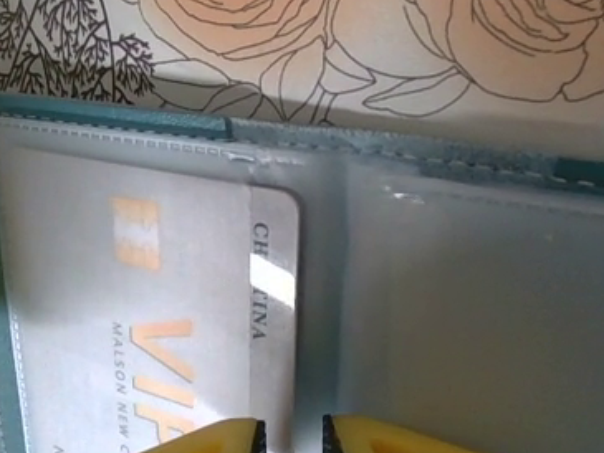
1. What distance separates pixel column 378, row 258 from the camera (centimetres)?
About 8.4 centimetres.
2. Say how far the pale credit card at column 143, row 333 is from pixel column 131, row 157. Measure in centimetres.
About 2.9 centimetres.
3. need distance pixel column 378, row 258 to pixel column 197, row 324
Measure in centimetres.
About 3.2 centimetres.
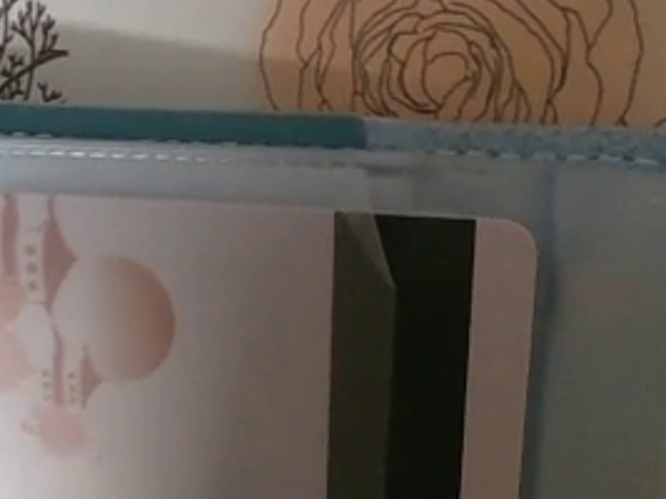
4. What distance separates the pale credit card at column 220, row 410 from the camera (centimetres)?
About 9.5 centimetres.
5. Say how far the pale credit card at column 220, row 410 is from pixel column 298, row 111. Measure in centimetres.
About 3.1 centimetres.
6. need distance pixel column 614, row 330 to pixel column 492, row 51
Measure in centimetres.
About 2.8 centimetres.
